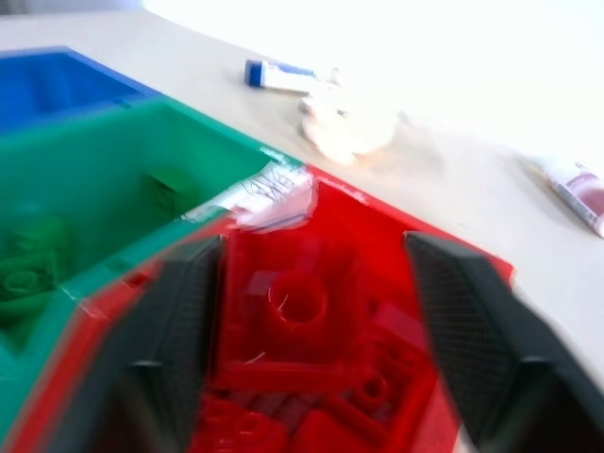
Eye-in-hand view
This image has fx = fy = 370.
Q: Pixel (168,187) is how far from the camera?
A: 258 mm.
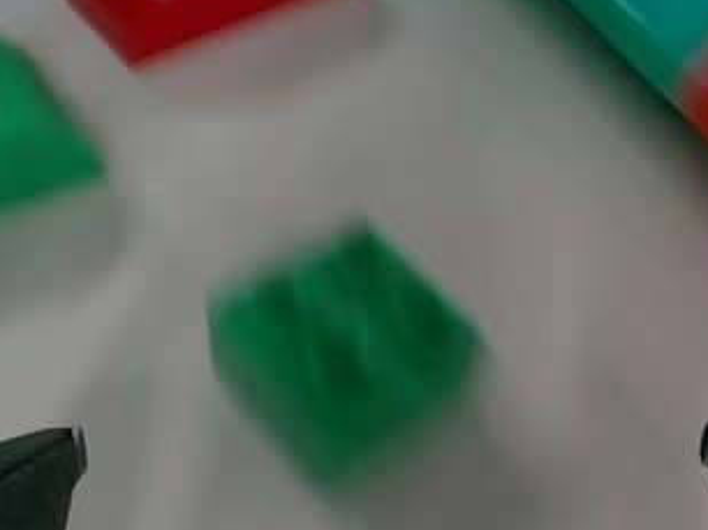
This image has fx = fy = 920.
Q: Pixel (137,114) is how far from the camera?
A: 196 mm.
